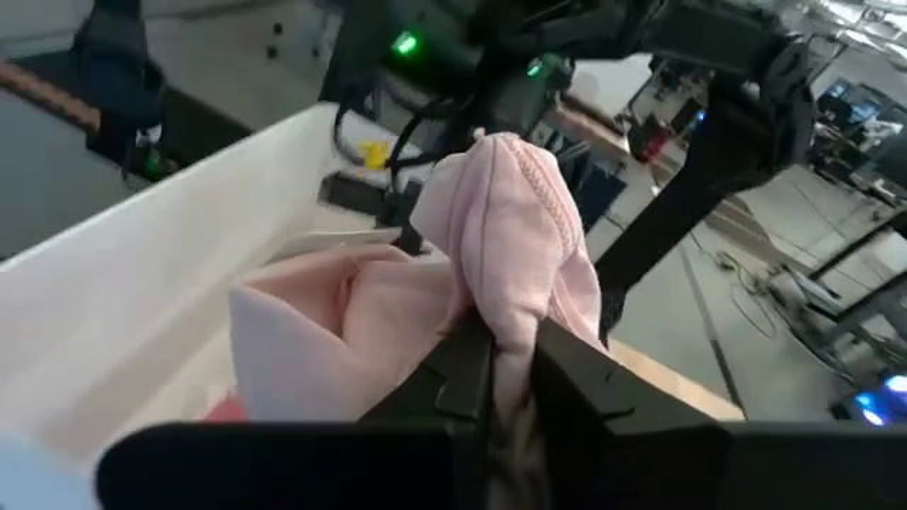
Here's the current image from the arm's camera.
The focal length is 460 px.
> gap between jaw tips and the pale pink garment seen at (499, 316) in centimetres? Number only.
2.0
